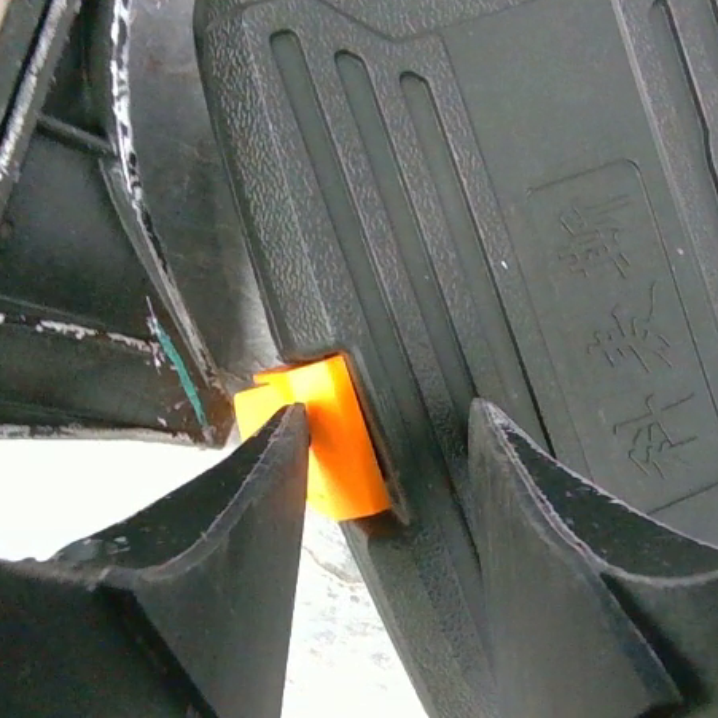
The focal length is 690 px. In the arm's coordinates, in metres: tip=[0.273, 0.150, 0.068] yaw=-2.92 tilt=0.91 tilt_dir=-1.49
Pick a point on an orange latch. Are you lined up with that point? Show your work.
Orange latch: pixel (349, 495)
Where the gripper would land, going straight down: (389, 417)
Gap right in the picture ≈ -0.008 m
Gap up in the picture ≈ -0.017 m
Picture right, in the arm's axes = (cos(yaw), sin(yaw)) = (cos(-2.92), sin(-2.92)) = (-0.976, -0.220)
Picture up, in the arm's axes = (-sin(yaw), cos(yaw)) = (0.220, -0.976)
Move = gap right * picture right + gap up * picture up = -0.008 * (-0.976, -0.220) + (-0.017) * (0.220, -0.976) = (0.004, 0.018) m
Goal = tip + move = (0.273, 0.150) + (0.004, 0.018) = (0.277, 0.168) m
Distance to move = sqrt(0.004^2 + 0.018^2) = 0.018 m
Lined up (within 0.02 m)? 0.018 < 0.02, so yes
